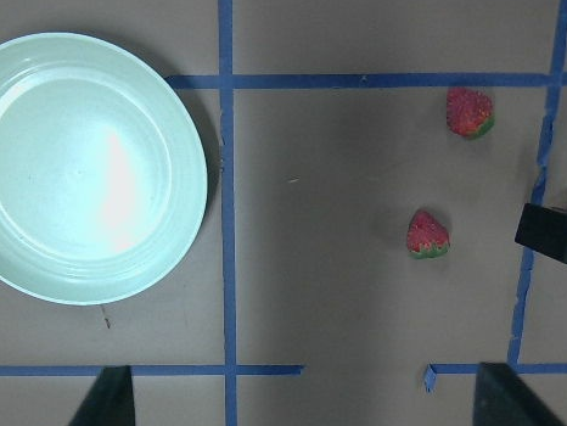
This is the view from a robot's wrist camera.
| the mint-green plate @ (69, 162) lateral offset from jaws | Left 16.1 cm |
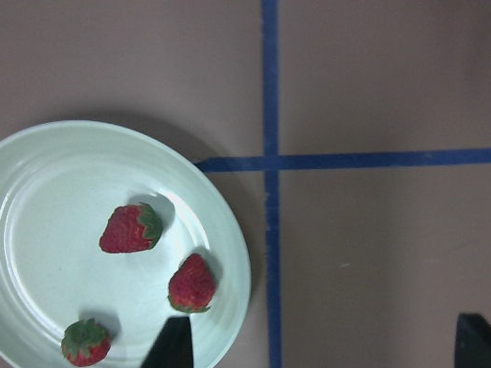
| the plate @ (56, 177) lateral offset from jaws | Left 17.5 cm |
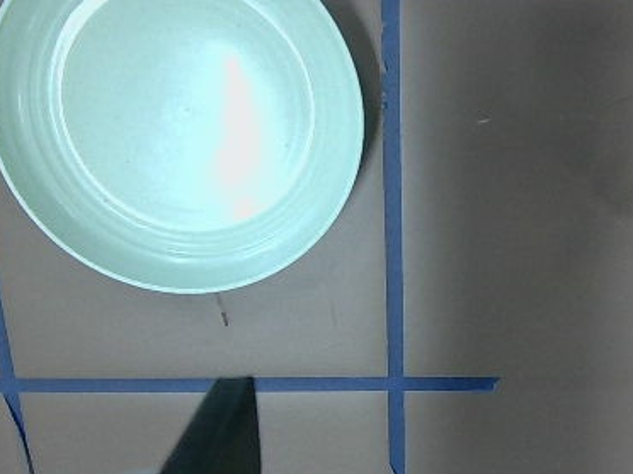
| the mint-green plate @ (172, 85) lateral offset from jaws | Left 16.0 cm |
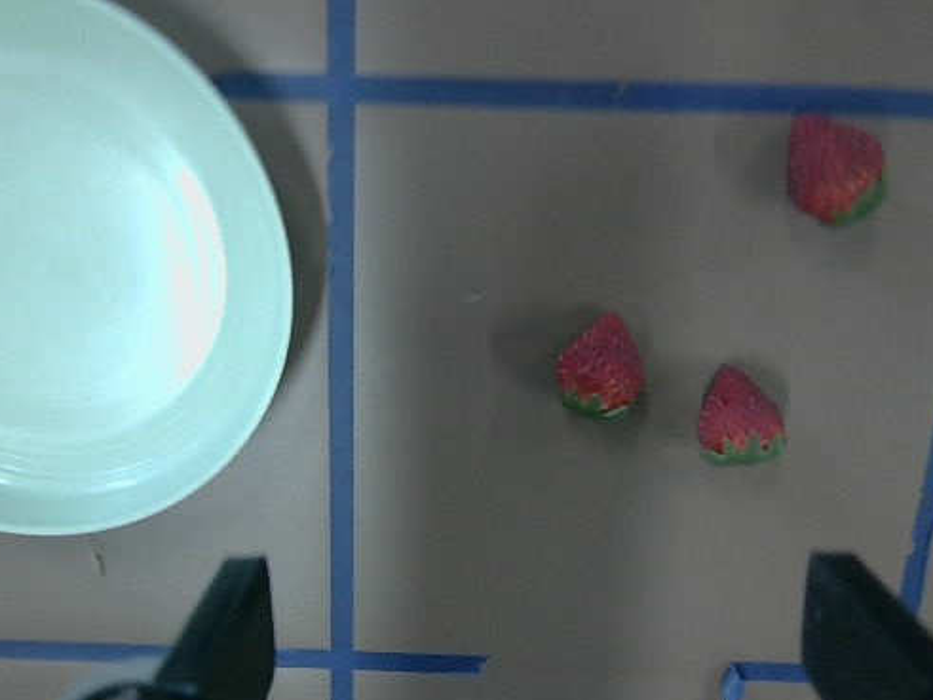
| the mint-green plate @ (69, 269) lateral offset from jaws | Left 16.5 cm |
